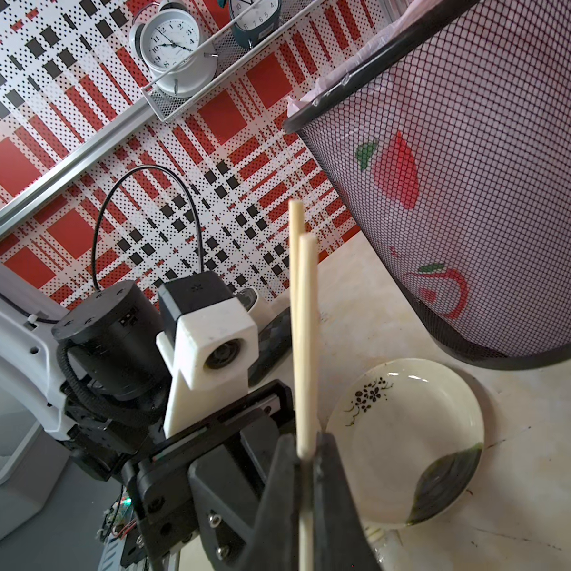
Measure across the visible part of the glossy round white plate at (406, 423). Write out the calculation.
Real span ≈ 14.6 cm
Opposite edges: (383, 364), (439, 513)
Span in pixels = √((439 − 383)² + (513 − 364)²) = 159 px
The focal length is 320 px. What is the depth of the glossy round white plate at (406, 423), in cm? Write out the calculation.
Distance = focal length × real span / span in pixels = 320 × 14.6 / 159 = 29.4 cm
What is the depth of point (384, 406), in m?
0.34
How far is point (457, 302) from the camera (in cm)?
27.5
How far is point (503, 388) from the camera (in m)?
0.28
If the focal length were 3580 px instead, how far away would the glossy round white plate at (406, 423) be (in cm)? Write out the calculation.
Distance = focal length × real span / span in pixels = 3580 × 14.6 / 159 = 328.7 cm
